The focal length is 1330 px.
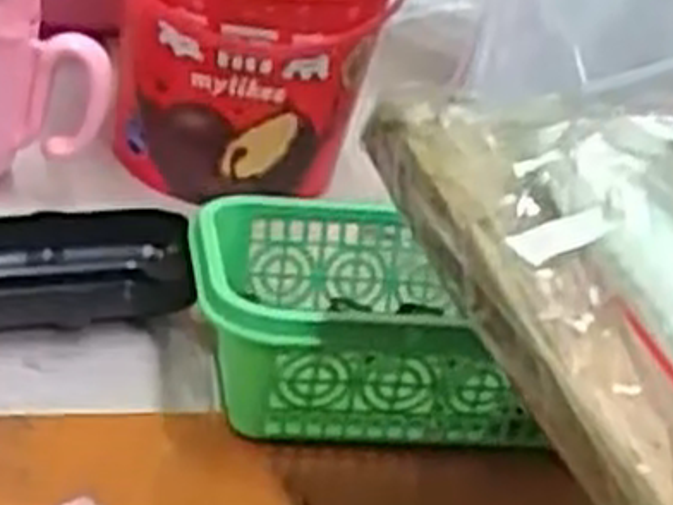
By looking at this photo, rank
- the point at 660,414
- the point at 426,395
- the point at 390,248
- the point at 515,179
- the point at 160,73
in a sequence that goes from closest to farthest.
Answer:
the point at 660,414 → the point at 515,179 → the point at 426,395 → the point at 390,248 → the point at 160,73

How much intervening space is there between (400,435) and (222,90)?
0.577ft

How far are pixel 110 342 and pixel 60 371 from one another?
2.4cm

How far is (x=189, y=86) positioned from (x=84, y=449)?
18.6cm

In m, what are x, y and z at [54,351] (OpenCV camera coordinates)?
(-0.105, 0.037, 0.488)

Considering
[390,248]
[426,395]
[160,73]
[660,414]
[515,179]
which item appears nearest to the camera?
[660,414]

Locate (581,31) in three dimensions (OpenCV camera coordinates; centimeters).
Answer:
(11.0, -10.0, 60.3)

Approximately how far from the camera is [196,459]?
0.45 m

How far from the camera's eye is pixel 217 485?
0.44 meters

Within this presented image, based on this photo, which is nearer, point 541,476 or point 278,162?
point 541,476

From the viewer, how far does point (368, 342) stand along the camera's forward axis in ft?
1.44

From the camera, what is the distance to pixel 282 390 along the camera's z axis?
0.45 meters

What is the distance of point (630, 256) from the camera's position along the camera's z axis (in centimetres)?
32.4

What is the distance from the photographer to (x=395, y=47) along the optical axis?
0.73 metres

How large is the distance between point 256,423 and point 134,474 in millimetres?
48

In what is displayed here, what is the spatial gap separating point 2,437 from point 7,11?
171mm

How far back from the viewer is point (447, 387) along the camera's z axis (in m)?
0.46

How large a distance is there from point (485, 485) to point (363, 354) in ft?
0.23

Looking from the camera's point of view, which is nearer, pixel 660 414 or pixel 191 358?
pixel 660 414

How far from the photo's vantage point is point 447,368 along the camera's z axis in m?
0.45

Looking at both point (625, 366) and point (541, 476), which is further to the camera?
point (541, 476)

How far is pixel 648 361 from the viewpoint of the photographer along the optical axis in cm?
29.9

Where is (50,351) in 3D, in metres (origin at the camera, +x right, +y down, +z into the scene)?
(-0.106, 0.037, 0.487)
